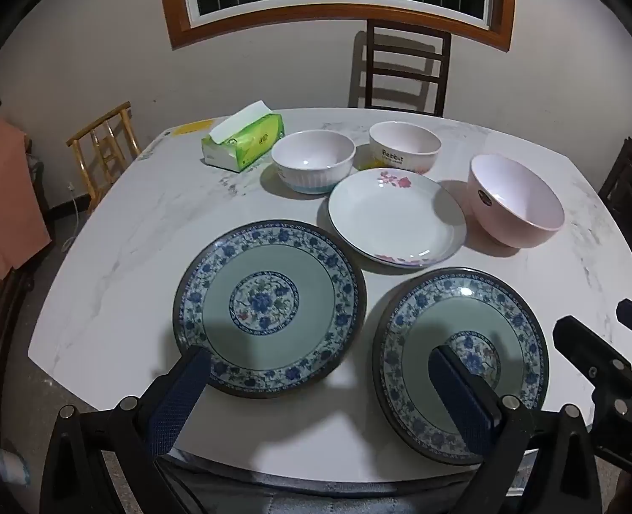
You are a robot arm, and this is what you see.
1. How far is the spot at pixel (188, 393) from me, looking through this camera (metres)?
about 0.078 metres
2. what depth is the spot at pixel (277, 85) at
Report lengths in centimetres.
about 98.6 centimetres
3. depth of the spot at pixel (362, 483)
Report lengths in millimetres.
about 154 millimetres
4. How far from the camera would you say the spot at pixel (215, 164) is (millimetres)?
about 434 millimetres
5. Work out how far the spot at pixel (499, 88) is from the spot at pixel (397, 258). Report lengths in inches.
about 51.1 inches
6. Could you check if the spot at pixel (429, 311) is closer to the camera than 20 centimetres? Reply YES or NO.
NO
